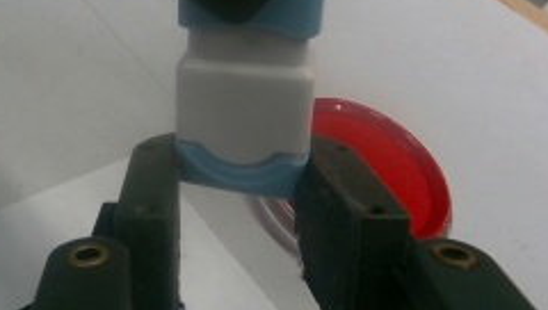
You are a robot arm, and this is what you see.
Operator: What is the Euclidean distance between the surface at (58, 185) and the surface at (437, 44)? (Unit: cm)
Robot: about 24.8 cm
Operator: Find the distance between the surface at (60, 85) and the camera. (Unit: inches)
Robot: about 7.6 in
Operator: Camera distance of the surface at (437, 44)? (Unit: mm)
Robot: about 322 mm
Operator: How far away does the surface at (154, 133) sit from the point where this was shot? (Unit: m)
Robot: about 0.195 m
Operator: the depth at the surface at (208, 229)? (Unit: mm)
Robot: about 174 mm
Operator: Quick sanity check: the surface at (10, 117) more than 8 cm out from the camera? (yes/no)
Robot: yes
